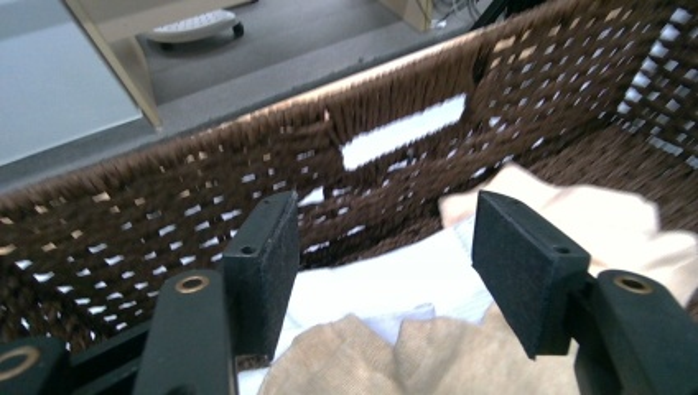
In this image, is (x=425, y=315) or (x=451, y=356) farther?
(x=425, y=315)

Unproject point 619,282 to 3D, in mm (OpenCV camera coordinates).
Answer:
(49, 15, 65)

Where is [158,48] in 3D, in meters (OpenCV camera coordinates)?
(-0.905, -0.708, 1.683)

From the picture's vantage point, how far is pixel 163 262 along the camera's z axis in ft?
0.564

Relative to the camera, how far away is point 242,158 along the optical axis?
0.153 m

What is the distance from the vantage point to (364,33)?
158.4 cm

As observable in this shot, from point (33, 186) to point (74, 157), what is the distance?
1400mm

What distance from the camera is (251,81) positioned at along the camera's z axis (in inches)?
56.88

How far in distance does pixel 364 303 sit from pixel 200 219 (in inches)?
3.82

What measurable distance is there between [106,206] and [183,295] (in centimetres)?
10.2

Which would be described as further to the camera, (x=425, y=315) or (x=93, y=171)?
(x=425, y=315)

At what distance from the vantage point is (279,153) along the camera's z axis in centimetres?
16.1

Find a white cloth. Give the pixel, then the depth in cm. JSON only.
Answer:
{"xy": [387, 278], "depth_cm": 20.4}

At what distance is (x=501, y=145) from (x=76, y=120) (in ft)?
4.693

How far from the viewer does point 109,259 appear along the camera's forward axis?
0.517 feet

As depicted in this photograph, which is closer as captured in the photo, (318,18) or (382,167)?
(382,167)

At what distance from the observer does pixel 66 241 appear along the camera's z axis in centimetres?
14.2

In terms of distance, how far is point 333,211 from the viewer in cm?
19.5
